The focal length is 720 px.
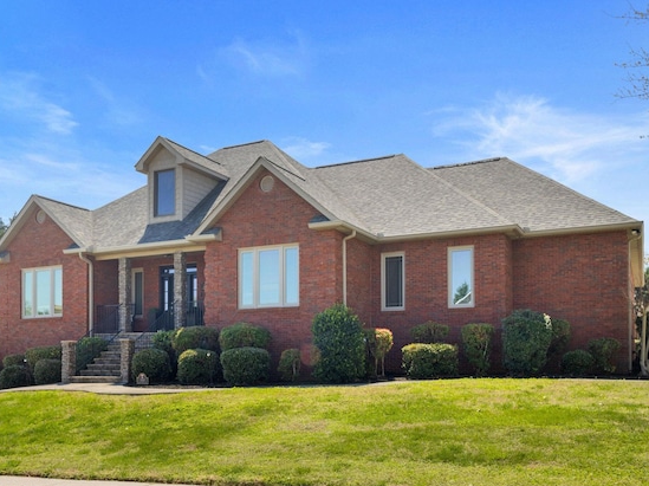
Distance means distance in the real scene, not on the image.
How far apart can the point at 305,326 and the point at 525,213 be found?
26.2ft

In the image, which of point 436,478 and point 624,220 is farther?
point 624,220

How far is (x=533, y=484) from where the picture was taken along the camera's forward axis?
9.29m

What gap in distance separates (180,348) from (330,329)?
507cm

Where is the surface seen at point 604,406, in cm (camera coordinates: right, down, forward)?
(491, 286, 1267)

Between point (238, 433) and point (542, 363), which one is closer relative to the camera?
point (238, 433)

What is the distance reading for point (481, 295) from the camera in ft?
71.3

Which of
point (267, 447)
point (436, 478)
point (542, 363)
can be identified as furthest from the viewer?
point (542, 363)

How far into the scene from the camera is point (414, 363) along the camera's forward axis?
19.7m

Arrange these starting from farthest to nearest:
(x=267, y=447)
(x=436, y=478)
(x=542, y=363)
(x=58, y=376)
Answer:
1. (x=58, y=376)
2. (x=542, y=363)
3. (x=267, y=447)
4. (x=436, y=478)

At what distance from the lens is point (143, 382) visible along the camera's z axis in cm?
2101

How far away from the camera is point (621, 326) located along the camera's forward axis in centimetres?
2143

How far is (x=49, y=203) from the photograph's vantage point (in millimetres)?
27132

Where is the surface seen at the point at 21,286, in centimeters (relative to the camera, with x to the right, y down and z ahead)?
(-1164, 168, 2740)

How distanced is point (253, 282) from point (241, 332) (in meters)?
2.12

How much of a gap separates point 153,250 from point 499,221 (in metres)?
11.8

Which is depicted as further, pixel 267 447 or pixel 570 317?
pixel 570 317

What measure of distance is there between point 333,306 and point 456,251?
4.52m

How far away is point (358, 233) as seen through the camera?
22.0 metres

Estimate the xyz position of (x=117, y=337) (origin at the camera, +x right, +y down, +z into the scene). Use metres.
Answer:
(-7.26, 3.32, 25.04)

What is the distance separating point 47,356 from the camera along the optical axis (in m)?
24.1

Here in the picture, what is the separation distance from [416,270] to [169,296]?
10110mm

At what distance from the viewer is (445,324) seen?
2196 cm
